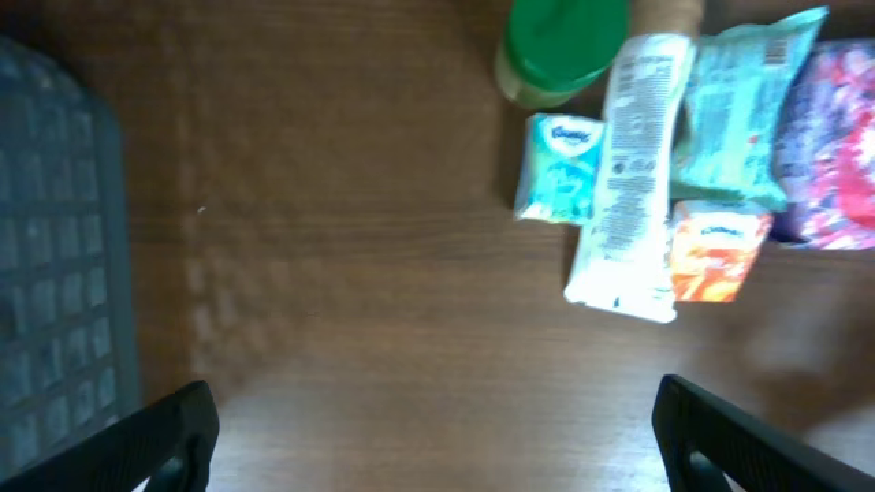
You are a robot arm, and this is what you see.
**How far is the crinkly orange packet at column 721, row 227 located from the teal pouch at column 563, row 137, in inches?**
around 4.7 inches

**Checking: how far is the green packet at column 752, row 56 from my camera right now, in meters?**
around 0.281 meters

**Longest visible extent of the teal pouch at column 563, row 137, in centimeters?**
around 7.3 centimeters

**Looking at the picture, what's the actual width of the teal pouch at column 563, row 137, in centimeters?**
around 5.1 centimeters

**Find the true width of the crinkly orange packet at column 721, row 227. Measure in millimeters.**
around 55 millimeters

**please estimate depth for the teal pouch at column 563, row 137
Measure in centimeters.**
around 30.4 centimeters

